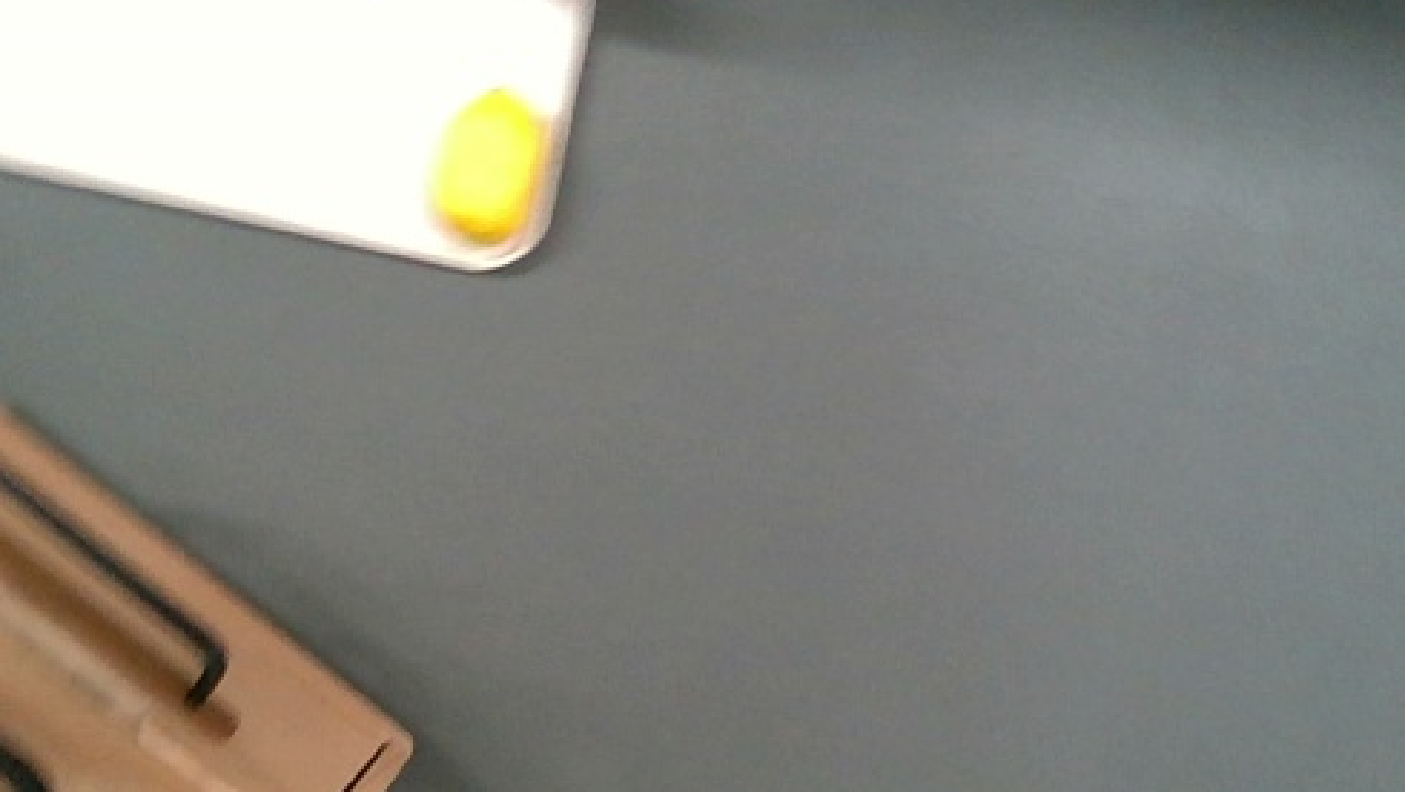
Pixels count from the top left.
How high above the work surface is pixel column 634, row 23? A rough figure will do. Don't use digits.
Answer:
zero centimetres
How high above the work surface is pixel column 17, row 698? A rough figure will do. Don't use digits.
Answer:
twenty centimetres
